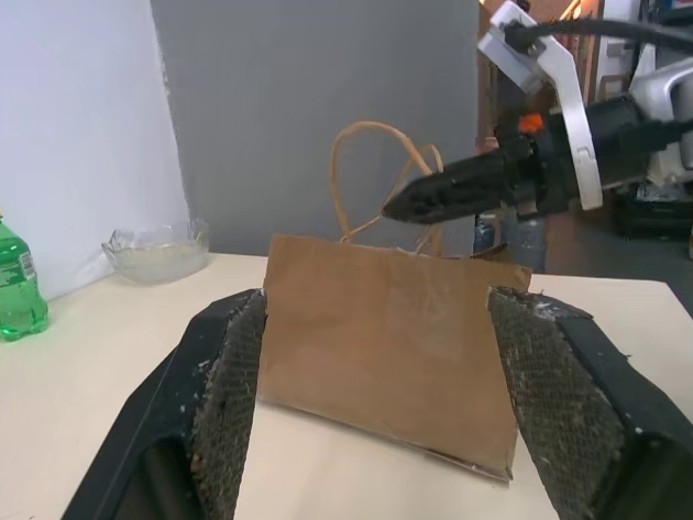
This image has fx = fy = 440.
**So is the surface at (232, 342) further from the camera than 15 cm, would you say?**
Nope

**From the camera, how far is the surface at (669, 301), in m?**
0.472 m

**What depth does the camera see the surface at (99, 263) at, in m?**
0.693 m

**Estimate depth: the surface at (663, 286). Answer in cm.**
50.7 cm

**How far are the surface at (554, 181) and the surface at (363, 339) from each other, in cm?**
15.6 cm

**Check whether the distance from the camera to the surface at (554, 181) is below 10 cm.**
Nope

